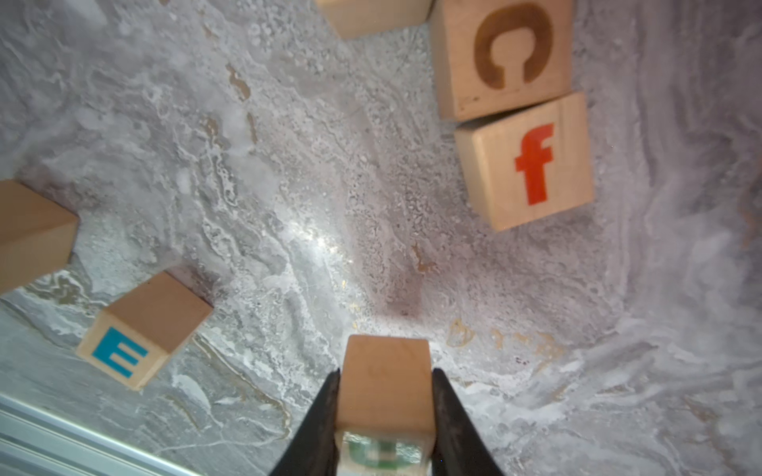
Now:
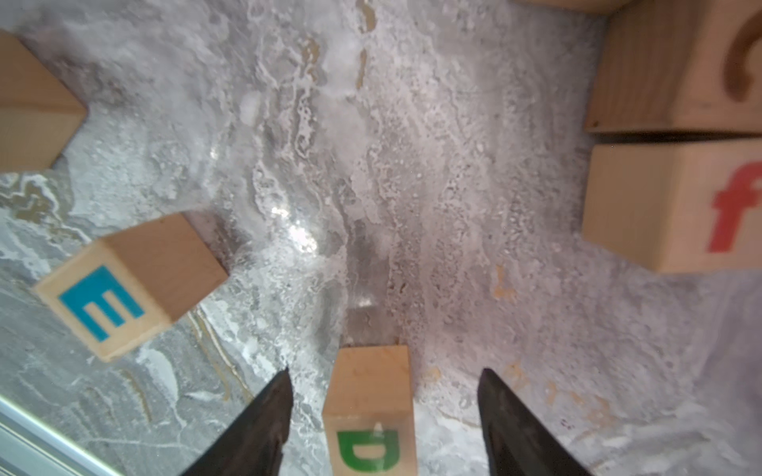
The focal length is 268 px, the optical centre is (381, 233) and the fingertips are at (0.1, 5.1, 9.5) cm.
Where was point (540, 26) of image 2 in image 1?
[375, 50]
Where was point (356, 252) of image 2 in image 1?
[299, 265]
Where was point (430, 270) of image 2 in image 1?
[361, 264]
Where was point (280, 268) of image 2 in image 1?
[247, 292]
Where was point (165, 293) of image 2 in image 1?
[158, 334]
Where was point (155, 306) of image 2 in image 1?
[154, 345]
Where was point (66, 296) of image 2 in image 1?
[97, 353]
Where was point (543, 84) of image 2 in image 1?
[395, 93]
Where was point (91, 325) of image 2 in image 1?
[118, 368]
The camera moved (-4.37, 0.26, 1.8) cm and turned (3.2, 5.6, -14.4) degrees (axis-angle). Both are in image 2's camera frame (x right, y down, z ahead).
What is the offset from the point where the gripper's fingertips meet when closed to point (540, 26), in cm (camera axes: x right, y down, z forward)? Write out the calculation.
Same point in image 1: (375, 50)
Lens distortion: small
Without the rotation = (375, 50) rotated by (-3.2, -5.6, 14.4) degrees = (392, 72)
Shift in x = 392 - 540 = -148 px
Pixels from centre = 392 - 381 = 11 px
Depth = (focal length × move right - pixels from centre × move ahead) / shift = (268 × (-4.37) - 11 × 1.8) / (-148) = (-1171.16 - 19.8) / (-148) = -1190.96 / (-148) = 8.0 cm
Right of the camera ≈ 4.8 cm
Down from the camera ≈ -5.8 cm
Offset = (right, down, depth) - fingertips = (4.8, -5.8, 8.0) - (0.1, 5.1, 9.5) = (4.7, -10.9, -1.5) cm
If I closed now, would that point be between the fingertips? no
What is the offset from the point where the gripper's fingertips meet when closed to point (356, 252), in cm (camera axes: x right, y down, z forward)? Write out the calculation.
Same point in image 1: (299, 265)
Lens distortion: small
Without the rotation = (299, 265) rotated by (-3.2, -5.6, 14.4) degrees = (261, 256)
Shift in x = 261 - 356 = -95 px
Pixels from centre = 261 - 381 = -120 px
Depth = (focal length × move right - pixels from centre × move ahead) / shift = (268 × (-4.37) - (-120) × 1.8) / (-95) = (-1171.16 - (-216)) / (-95) = -955.16 / (-95) = 10.1 cm
Right of the camera = (x - centre x) × depth / focal length = (356 - 381) × 10.1 / 268 = -0.9 cm
Down from the camera = (y - centre y) × depth / focal length = (252 - 233) × 10.1 / 268 = 0.7 cm
Offset = (right, down, depth) - fingertips = (-0.9, 0.7, 10.1) - (0.1, 5.1, 9.5) = (-1.0, -4.4, 0.6) cm
If I closed now, would that point be between the fingertips? no
